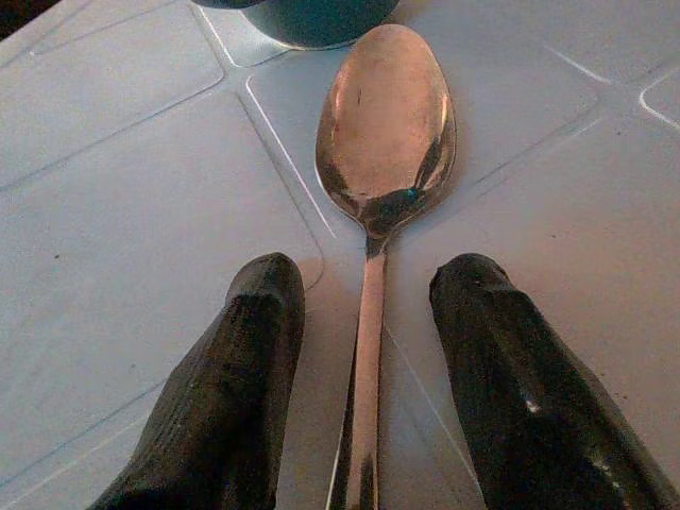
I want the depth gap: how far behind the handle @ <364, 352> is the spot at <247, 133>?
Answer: About 54 millimeters further away.
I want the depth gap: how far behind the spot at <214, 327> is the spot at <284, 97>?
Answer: About 85 millimeters further away.
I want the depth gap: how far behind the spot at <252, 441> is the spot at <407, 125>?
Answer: About 71 millimeters further away.
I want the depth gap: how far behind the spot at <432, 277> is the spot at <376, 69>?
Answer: About 32 millimeters further away.
